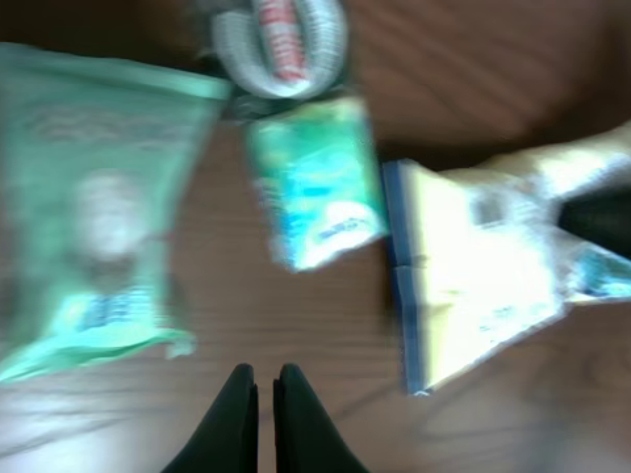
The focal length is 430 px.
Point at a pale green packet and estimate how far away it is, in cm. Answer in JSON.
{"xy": [99, 122], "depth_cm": 15.4}
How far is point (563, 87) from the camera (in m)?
0.32
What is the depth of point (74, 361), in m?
0.17
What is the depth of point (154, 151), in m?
0.17
